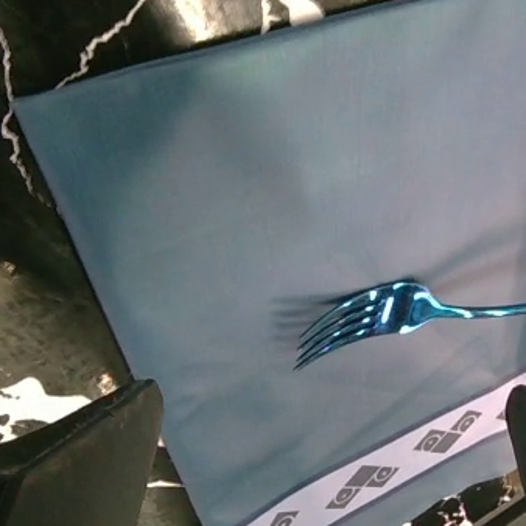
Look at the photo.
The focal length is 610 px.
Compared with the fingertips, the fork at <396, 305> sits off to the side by 0.8 in right.
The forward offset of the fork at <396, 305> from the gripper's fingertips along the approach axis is 2.6 in.
